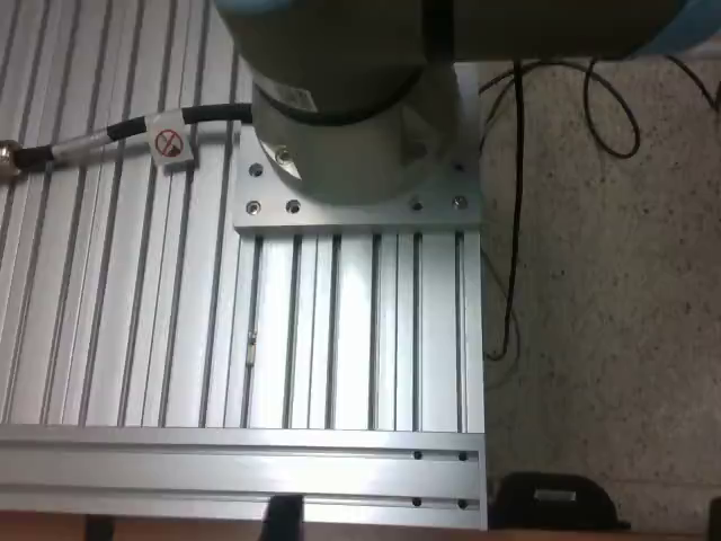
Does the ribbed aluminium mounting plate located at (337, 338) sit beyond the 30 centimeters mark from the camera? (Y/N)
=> Y
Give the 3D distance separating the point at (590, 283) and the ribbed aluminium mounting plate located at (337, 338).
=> 94.0 centimeters
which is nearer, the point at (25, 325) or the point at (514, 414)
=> the point at (25, 325)
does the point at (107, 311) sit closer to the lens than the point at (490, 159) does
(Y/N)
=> Y
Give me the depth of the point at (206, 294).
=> 52.8 centimeters
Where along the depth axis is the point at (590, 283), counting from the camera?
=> 132.5 centimeters
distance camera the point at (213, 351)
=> 51.6 centimeters
